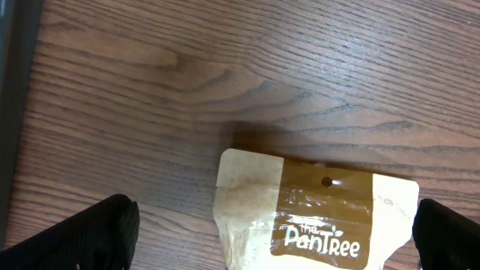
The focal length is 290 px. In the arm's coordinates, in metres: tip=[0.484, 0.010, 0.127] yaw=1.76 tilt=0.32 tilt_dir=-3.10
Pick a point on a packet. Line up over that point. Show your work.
Packet: pixel (308, 216)
Going straight down, the gripper lands at: (263, 129)
Error right in the picture ≈ 0.030 m
Error up in the picture ≈ -0.052 m
Picture right, in the arm's axes = (cos(yaw), sin(yaw)) = (cos(1.76), sin(1.76)) = (-0.188, 0.982)
Picture up, in the arm's axes = (-sin(yaw), cos(yaw)) = (-0.982, -0.188)
Move = error right × picture right + error up × picture up = 0.030 × (-0.188, 0.982) + (-0.052) × (-0.982, -0.188) = (0.045, 0.039) m
Target = tip + move = (0.484, 0.010) + (0.045, 0.039) = (0.529, 0.049) m
Distance to move = √(0.045² + 0.039²) = 0.060 m
Lined up before moving (within 0.02 m)? 0.060 ≥ 0.02, so no
